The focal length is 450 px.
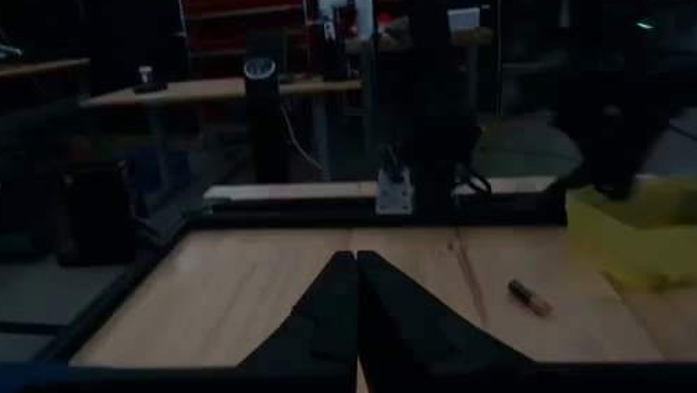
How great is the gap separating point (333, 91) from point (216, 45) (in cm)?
157.4

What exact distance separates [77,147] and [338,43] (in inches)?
86.61

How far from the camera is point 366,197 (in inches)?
27.52

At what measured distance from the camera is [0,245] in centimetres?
237.1

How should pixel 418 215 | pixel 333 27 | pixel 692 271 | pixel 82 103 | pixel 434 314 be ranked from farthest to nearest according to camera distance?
pixel 82 103 → pixel 333 27 → pixel 418 215 → pixel 692 271 → pixel 434 314

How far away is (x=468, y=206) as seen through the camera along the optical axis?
63.5 centimetres

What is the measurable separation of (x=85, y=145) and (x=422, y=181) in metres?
3.477

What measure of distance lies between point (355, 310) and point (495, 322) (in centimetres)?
39.2

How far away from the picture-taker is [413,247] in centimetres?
57.2

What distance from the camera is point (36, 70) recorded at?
3.154 metres

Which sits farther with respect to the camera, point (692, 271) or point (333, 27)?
point (333, 27)

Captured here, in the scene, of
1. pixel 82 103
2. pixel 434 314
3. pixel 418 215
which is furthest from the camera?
pixel 82 103

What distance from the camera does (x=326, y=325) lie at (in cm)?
6.8

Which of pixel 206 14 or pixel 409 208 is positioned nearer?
pixel 409 208

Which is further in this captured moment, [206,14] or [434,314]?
[206,14]

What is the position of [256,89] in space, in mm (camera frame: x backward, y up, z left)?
(-1636, 392, 340)

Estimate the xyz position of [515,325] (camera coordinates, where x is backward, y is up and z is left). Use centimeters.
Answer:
(-42.3, -11.8, -15.2)

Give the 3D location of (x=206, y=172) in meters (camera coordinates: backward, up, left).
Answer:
(-3.552, 0.196, 1.145)

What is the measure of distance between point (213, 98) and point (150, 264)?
2248 millimetres

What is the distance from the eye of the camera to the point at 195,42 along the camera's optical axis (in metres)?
3.660

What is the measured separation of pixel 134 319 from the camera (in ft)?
1.499

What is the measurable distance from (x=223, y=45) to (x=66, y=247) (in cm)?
208.7

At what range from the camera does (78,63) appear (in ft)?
11.316
